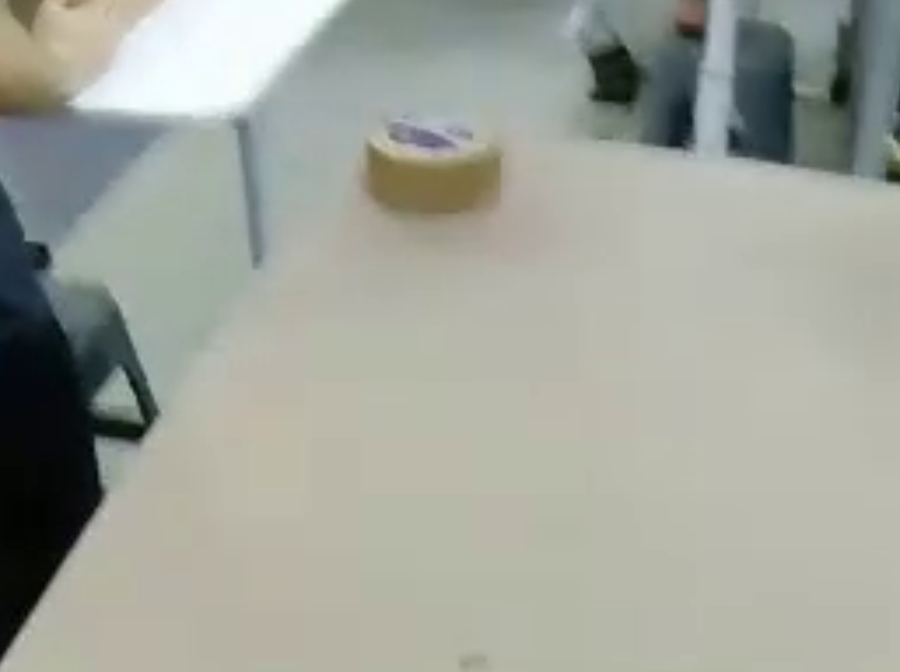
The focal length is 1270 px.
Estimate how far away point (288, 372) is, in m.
0.822
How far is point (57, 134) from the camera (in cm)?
310.6
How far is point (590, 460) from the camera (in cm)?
75.8
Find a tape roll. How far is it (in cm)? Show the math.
Pixel: (421, 162)
Edges: (365, 166), (502, 166)
Size in the image = 502 - 365 = 137 px
Physical size ≈ 10.7 cm
Depth = focal length * physical size / size in the image = 1270 * 10.7 / 137 = 99.2 cm
